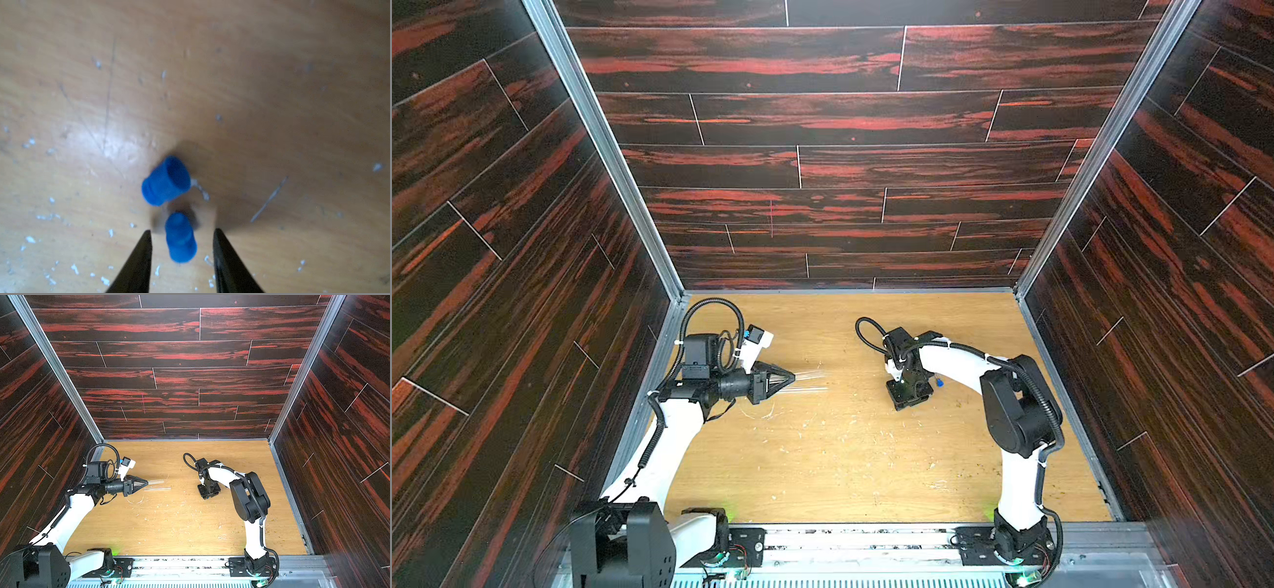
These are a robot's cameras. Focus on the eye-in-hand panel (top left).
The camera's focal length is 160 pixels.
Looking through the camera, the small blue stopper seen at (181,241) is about 8.0 centimetres away.
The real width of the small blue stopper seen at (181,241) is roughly 1.4 centimetres.
